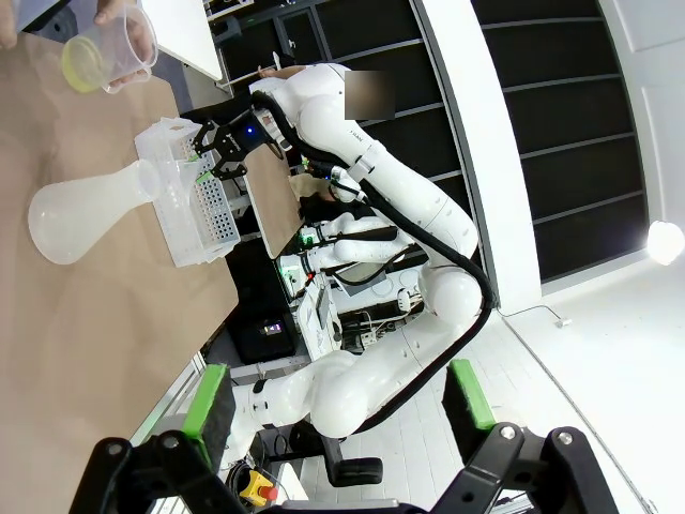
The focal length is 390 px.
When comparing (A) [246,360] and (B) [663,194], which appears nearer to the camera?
(A) [246,360]

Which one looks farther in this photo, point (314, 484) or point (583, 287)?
point (583, 287)

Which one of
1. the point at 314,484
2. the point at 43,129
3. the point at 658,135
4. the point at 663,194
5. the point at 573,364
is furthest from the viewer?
the point at 663,194

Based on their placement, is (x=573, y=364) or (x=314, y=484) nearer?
(x=314, y=484)

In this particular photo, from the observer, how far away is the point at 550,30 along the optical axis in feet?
12.96

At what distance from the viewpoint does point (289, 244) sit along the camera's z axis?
2.32 meters

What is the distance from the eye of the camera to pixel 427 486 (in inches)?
100.05

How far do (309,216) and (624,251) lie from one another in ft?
15.84

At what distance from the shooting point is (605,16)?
12.108ft

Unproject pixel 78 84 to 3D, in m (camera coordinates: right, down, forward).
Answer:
(-0.378, -0.258, 0.423)

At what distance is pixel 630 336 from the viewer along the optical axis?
3264 millimetres

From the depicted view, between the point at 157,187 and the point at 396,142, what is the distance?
4.73 metres

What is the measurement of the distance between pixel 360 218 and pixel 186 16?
1.87m

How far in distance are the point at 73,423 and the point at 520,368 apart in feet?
13.08

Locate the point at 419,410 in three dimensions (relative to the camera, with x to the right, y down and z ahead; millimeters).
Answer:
(729, 1384, 3418)

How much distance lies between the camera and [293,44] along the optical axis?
4563 millimetres

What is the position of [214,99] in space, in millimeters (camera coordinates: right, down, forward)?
(-1425, -1845, 3932)

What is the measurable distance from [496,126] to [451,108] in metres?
0.61

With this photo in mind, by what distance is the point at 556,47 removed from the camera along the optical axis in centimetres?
400.8

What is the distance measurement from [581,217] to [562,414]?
3022mm

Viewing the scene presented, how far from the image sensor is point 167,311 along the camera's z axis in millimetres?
624

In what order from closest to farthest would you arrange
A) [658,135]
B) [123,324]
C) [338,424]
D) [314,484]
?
[123,324] → [338,424] → [314,484] → [658,135]

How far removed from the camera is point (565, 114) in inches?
167.33
